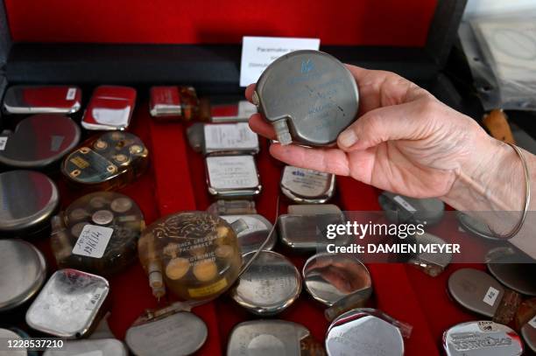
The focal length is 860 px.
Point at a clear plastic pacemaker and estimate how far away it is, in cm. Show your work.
Pixel: (191, 254)
Edge pixels: (139, 255), (241, 254)
Span in pixels = sqrt((241 - 139)^2 + (255 - 254)^2) = 102 px
True span ≈ 6.6 cm
Depth = focal length * true span / span in pixels = 860 * 6.6 / 102 = 55.6 cm
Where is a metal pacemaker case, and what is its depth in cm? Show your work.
Pixel: (307, 97)
Edge pixels: (257, 84), (356, 110)
Span in pixels = sqrt((356 - 257)^2 + (110 - 84)^2) = 102 px
True span ≈ 6.8 cm
Depth = focal length * true span / span in pixels = 860 * 6.8 / 102 = 57.3 cm
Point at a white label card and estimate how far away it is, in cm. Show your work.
Pixel: (268, 53)
Edge pixels: (240, 66), (318, 38)
Span in pixels = sqrt((318 - 240)^2 + (66 - 38)^2) = 83 px
True span ≈ 6.7 cm
Depth = focal length * true span / span in pixels = 860 * 6.7 / 83 = 69.4 cm
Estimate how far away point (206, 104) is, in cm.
71.1
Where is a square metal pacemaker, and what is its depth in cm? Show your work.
Pixel: (68, 303)
Edge pixels: (31, 327), (107, 281)
Span in pixels = sqrt((107 - 31)^2 + (327 - 281)^2) = 89 px
True span ≈ 5.6 cm
Depth = focal length * true span / span in pixels = 860 * 5.6 / 89 = 54.1 cm
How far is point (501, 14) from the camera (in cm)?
77.5
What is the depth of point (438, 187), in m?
0.596
